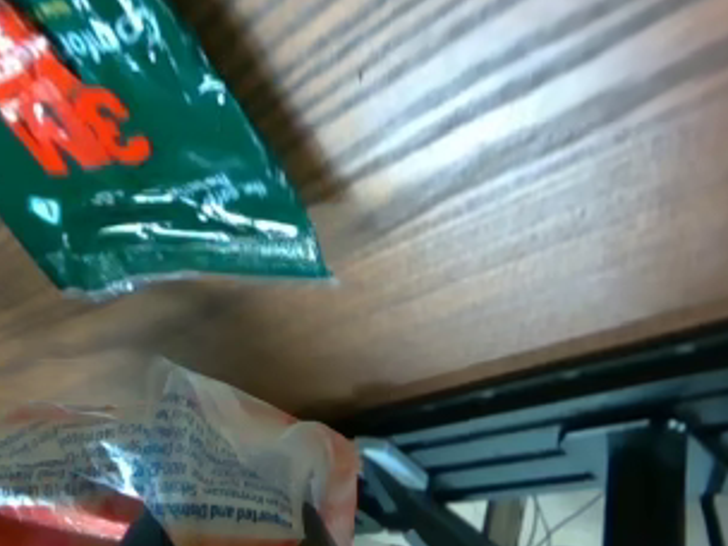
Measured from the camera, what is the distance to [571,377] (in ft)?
0.979

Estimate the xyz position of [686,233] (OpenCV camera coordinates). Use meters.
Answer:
(0.091, -0.012, 0.242)

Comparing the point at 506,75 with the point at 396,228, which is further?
the point at 396,228

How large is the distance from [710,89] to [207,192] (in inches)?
5.71

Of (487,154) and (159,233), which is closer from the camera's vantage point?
(487,154)

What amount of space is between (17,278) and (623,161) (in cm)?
28.0

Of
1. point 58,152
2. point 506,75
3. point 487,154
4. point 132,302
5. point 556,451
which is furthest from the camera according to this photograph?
point 132,302

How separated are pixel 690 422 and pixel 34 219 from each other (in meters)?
0.246

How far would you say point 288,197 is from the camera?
0.246 m

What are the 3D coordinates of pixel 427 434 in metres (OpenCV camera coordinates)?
(0.025, 0.068, 0.338)

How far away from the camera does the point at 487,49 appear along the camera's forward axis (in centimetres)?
20.8

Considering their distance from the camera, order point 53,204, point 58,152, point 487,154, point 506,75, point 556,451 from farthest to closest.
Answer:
point 556,451, point 53,204, point 58,152, point 487,154, point 506,75

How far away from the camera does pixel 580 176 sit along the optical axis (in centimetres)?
23.4

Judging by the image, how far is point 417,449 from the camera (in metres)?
0.348

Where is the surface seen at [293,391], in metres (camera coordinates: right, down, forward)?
(-0.036, 0.057, 0.378)

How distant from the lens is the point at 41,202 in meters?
0.281

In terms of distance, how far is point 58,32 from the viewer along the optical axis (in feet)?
0.709

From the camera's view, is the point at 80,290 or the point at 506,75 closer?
the point at 506,75

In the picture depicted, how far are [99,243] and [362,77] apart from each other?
0.131 m

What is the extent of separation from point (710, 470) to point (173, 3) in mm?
233

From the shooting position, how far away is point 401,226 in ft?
0.880

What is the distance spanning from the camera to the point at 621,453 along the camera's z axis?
0.291 meters

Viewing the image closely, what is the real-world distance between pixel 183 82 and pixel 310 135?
0.145ft
